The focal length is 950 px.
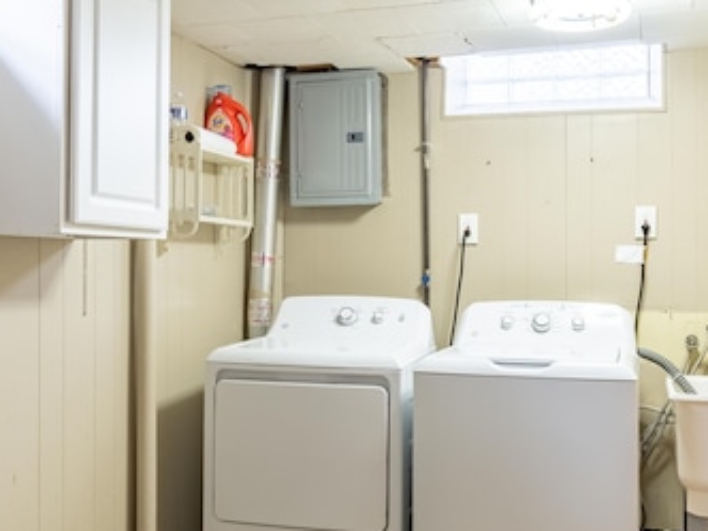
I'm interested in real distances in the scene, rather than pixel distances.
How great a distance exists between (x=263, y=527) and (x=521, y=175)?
1.74 m

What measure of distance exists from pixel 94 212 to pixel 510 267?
6.57 ft

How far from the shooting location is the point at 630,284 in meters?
3.75

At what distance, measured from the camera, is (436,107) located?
3.99 meters

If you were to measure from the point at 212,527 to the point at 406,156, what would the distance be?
5.67 feet

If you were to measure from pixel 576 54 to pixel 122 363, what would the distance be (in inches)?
85.0

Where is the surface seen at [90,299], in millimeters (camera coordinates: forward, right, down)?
(2831, -795, 102)

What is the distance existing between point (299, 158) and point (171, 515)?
1.55 m

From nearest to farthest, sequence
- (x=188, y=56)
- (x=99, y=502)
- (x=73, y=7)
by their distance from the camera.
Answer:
(x=73, y=7) → (x=99, y=502) → (x=188, y=56)

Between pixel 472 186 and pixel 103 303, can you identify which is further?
pixel 472 186

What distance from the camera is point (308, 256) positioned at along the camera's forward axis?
13.5 feet

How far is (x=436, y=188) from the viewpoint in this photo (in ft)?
13.0

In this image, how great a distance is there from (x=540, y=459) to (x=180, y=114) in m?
1.57

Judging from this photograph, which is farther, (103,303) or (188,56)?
(188,56)

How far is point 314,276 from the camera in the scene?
410 cm

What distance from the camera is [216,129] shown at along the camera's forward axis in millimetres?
3510

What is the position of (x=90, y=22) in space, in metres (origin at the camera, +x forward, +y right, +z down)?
(2.32, -0.64, -0.59)

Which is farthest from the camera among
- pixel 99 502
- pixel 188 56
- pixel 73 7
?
pixel 188 56

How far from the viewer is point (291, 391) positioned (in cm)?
311

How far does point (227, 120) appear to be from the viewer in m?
3.55

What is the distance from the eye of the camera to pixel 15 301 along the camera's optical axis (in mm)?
2461

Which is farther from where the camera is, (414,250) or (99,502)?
(414,250)

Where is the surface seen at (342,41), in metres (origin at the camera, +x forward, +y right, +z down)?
(3.54, -0.05, -0.81)
